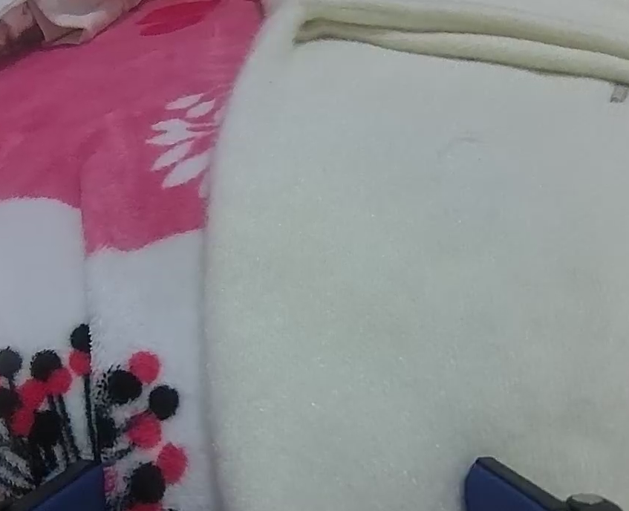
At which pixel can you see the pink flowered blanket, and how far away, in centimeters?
(21,140), 23.8 centimeters

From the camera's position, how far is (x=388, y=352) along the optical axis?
6.20 inches

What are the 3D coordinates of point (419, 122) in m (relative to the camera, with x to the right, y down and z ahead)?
(0.046, -0.059, 0.236)

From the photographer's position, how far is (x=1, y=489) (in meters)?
0.136

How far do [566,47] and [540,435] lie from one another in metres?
0.264

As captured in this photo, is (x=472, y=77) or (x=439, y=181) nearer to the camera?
(x=439, y=181)

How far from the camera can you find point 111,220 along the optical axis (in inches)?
7.56

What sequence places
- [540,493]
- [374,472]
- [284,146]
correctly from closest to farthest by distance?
[540,493], [374,472], [284,146]

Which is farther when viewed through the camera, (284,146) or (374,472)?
(284,146)

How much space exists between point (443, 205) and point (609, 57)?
20.5 cm

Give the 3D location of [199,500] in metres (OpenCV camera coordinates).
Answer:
(-0.032, 0.068, 0.142)

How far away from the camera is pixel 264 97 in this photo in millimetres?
237

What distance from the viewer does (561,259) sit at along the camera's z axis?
18.3 centimetres

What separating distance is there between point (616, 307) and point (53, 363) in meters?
0.187

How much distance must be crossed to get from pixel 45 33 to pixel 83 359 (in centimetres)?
26.4

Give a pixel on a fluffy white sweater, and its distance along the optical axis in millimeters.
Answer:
(504, 272), 178 millimeters

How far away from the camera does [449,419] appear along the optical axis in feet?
0.473

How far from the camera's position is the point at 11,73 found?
29.7cm

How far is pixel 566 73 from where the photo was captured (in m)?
0.301
